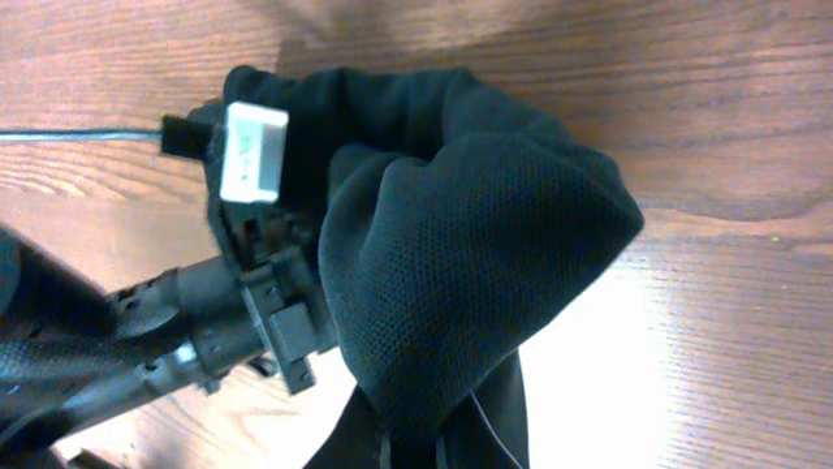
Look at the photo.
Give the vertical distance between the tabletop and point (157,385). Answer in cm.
14.5 centimetres

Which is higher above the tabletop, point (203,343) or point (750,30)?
point (203,343)

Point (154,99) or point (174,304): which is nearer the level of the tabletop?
point (154,99)

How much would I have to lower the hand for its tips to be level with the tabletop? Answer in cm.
16.8 centimetres

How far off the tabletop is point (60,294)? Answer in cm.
17.7 centimetres

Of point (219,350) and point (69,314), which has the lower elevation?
point (219,350)

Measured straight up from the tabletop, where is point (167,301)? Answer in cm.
13.3 centimetres

